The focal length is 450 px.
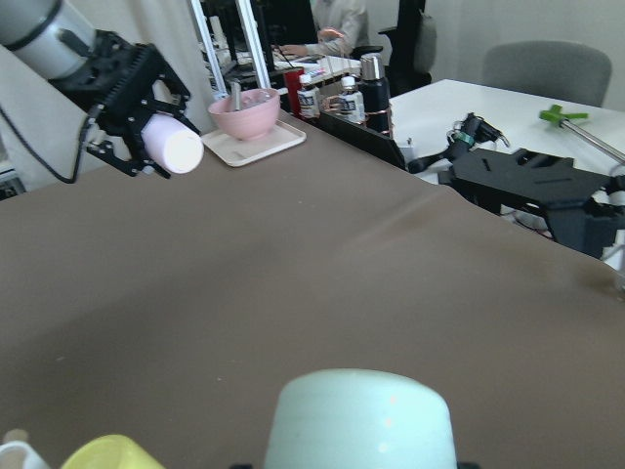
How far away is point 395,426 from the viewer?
0.401 ft

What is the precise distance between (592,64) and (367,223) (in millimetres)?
911

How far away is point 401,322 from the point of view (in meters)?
0.541

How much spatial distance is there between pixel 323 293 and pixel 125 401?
0.275 metres

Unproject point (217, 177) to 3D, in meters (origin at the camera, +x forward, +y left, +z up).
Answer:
(1.052, 0.225, 0.130)

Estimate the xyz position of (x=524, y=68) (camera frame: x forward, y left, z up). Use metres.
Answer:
(1.339, -0.627, 0.487)

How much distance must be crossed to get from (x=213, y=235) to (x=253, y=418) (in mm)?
408

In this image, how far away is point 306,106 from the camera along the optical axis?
1.183 meters

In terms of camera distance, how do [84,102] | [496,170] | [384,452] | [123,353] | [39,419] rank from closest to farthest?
[384,452] → [84,102] → [39,419] → [123,353] → [496,170]

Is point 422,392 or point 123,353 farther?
point 123,353

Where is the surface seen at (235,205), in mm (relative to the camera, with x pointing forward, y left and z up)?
(908, 157, 55)

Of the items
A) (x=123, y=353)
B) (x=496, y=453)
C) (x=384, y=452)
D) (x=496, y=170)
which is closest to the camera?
(x=384, y=452)

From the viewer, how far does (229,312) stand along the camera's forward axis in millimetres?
621

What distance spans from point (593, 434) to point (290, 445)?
1.242 ft

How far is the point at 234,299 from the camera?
2.108 feet

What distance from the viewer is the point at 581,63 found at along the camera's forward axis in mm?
1226

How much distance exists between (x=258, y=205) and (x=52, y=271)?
39.0cm

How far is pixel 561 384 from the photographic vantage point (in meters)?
0.430

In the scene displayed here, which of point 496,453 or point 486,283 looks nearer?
point 496,453

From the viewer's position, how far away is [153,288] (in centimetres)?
70.4

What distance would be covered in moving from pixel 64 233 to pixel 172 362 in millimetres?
540

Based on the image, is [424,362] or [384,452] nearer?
[384,452]

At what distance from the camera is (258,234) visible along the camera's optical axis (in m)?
0.789
